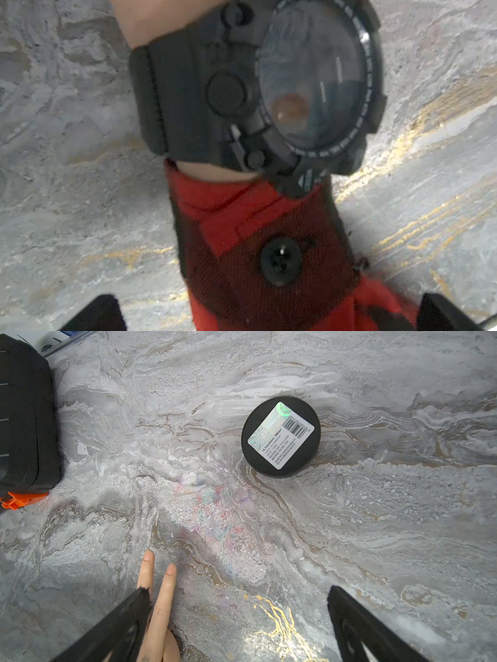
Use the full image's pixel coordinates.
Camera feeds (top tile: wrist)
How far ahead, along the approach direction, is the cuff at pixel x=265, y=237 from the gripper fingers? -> 0.007m
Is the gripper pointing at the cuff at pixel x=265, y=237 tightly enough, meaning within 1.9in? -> yes
